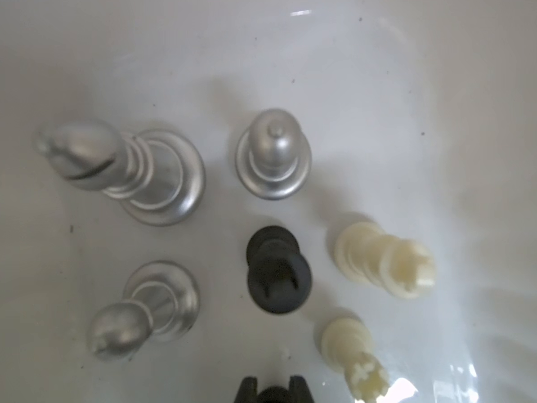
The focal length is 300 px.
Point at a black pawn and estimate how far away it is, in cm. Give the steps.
Position in the image: (280, 274)
Edges: (248, 271), (309, 268)
Size in the image = sqrt((309 - 248)^2 + (271 - 268)^2) = 61 px
Actual size: about 1.3 cm
Distance from the camera = focal length * actual size / size in the image = 300 * 1.3 / 61 = 6.4 cm
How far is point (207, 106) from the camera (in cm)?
10.5
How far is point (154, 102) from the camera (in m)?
0.104
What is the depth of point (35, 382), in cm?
9.0
